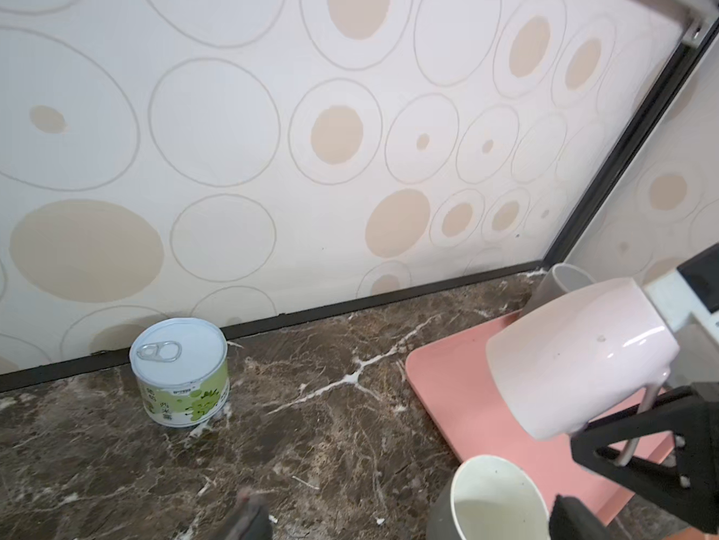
Query: In an unmirrored copy of the camera image, which side of the white mug located at [575, 356] would the tin can located at [179, 351] appear on: right or left?
1. left
2. right
Result: 1
Query: If I crop a thin strip at a time from the left side, which of the tin can located at [179, 351] or the white mug located at [575, 356] stays in the picture longer?
1. the white mug
2. the tin can
Result: 1
Query: Dragging both straight at the camera, does the tin can located at [179, 351] reach it before the white mug located at [575, 356]?
1. yes
2. no
Result: 2
Query: If a robot cleared objects in order of distance from the camera, nearest first, would the tin can located at [179, 351] be cleared before the white mug located at [575, 356]?
1. yes
2. no
Result: 2
